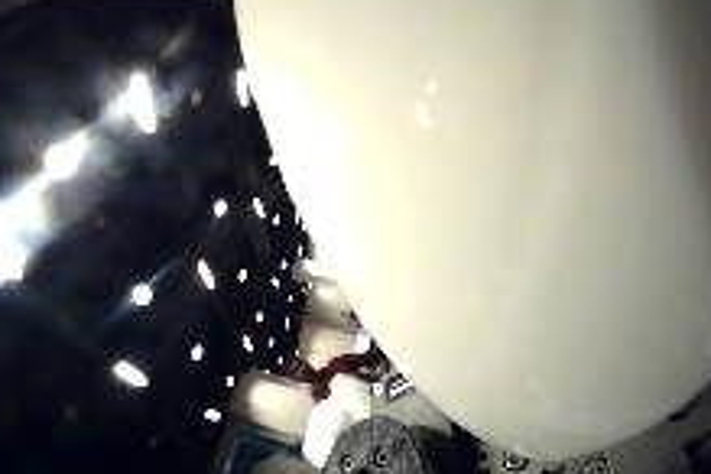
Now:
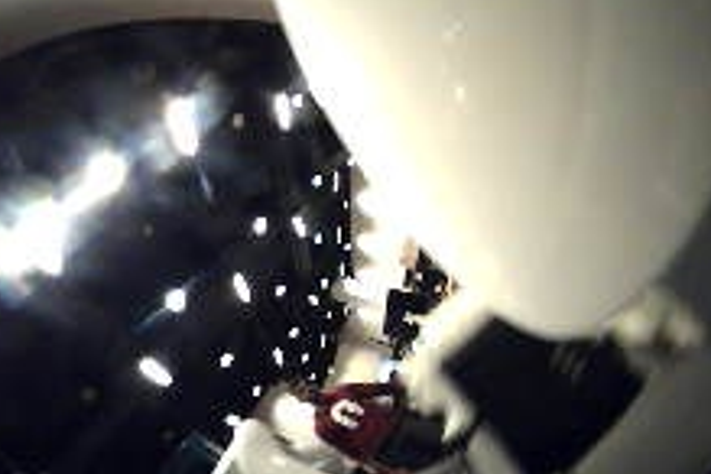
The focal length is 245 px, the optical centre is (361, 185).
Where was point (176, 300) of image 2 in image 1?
[147, 292]
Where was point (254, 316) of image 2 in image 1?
[221, 303]
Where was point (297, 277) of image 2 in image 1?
[257, 260]
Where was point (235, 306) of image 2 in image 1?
[201, 294]
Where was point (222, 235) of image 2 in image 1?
[183, 219]
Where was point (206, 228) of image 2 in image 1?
[166, 212]
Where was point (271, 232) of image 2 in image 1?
[231, 213]
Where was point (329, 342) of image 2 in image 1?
[293, 324]
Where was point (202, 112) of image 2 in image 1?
[161, 86]
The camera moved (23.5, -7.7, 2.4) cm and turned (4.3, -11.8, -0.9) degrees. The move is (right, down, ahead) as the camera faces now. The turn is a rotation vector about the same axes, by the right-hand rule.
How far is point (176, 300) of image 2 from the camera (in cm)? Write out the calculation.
Match in image 1: (147, 292)
Lens distortion: too large to triangulate
Depth ≈ 271.4 cm
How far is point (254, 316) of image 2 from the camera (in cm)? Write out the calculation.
Match in image 1: (221, 303)
Lens distortion: too large to triangulate
Depth ≈ 424.5 cm
